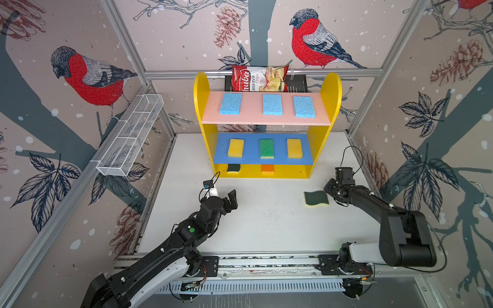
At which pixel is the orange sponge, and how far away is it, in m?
(266, 168), 1.025 m
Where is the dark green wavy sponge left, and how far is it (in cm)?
(231, 167), 102.7 cm
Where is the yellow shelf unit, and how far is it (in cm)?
(262, 137), 99.9 cm
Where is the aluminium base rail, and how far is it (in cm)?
(259, 275), 73.2 cm
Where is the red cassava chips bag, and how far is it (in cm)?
(244, 78), 88.1 cm
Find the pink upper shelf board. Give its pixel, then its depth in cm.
(251, 112), 74.0 cm
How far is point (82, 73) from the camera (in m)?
0.636
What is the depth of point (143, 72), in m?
0.923
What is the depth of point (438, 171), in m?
0.665
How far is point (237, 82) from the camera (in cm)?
89.6
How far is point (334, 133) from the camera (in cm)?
125.0
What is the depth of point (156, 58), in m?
0.909
